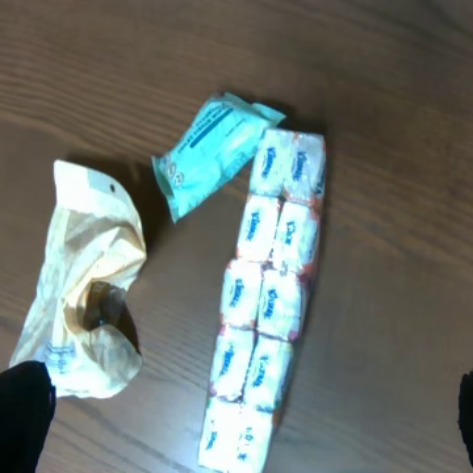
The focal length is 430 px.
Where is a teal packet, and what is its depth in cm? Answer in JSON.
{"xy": [216, 149], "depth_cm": 37.1}
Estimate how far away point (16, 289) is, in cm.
42.5
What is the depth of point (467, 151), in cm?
39.4
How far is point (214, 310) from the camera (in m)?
0.403
